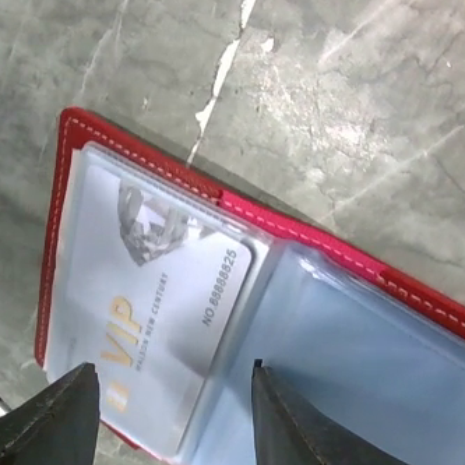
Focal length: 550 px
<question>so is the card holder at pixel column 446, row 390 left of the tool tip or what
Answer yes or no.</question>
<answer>no</answer>
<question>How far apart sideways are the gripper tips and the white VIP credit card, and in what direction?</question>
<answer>left by 0.7 cm</answer>
